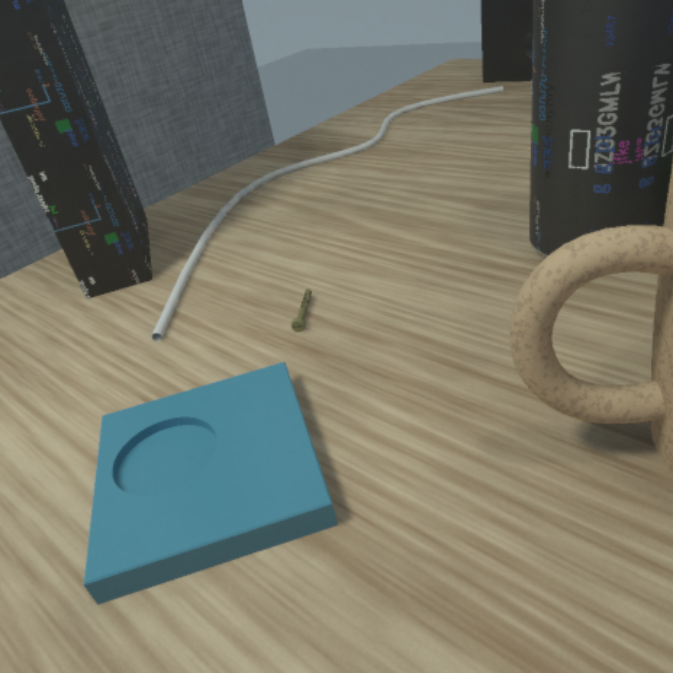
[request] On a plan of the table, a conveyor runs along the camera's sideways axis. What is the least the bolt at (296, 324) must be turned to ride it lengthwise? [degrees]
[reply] 83
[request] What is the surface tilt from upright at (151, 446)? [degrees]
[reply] 89
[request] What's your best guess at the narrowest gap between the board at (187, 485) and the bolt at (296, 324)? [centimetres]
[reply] 3.1
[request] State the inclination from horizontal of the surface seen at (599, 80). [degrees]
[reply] 90
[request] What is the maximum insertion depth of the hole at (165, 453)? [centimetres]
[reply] 0.4
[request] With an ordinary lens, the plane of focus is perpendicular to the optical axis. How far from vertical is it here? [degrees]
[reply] 34
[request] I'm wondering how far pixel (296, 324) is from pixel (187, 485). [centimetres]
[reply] 8.9
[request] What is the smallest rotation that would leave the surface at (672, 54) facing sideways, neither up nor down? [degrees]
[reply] 0
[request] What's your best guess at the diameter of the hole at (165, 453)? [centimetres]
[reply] 3.3
